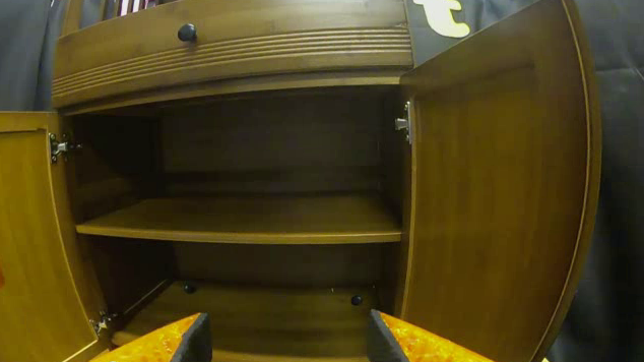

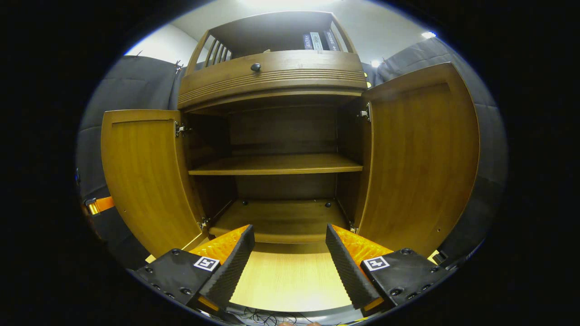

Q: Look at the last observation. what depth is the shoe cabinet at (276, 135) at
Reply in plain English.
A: The shoe cabinet at (276, 135) lies at roughly 65.2 cm from the camera.
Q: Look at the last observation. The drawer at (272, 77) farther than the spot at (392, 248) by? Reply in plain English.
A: Relative to the camera, the drawer at (272, 77) is deeper than the spot at (392, 248) by 9.8 cm.
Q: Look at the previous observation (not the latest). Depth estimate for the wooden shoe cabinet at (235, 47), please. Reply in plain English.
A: Along the camera's viewing axis, the wooden shoe cabinet at (235, 47) is 36.3 cm out.
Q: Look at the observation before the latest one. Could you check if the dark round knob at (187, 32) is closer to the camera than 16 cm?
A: no
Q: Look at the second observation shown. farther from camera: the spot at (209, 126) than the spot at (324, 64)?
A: yes
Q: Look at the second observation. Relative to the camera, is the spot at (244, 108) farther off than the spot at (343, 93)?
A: yes
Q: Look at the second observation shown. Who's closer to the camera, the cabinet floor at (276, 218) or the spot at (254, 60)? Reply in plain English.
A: The cabinet floor at (276, 218) and the spot at (254, 60) differ in depth, and the closer of them is the spot at (254, 60).
